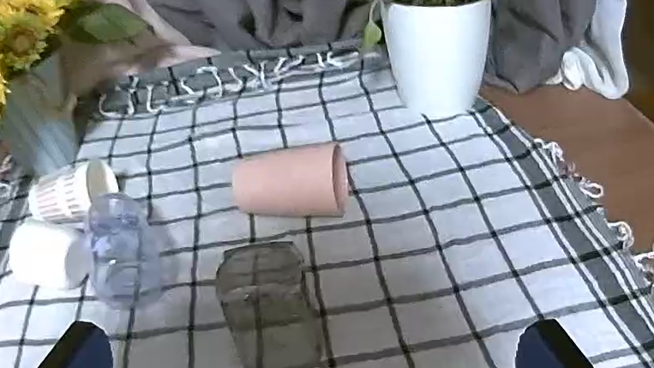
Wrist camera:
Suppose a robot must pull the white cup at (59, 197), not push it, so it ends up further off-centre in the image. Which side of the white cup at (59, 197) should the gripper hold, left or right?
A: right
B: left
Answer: B
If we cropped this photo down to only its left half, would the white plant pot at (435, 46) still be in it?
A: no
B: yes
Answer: A
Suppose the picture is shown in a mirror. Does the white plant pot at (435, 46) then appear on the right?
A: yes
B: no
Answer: B
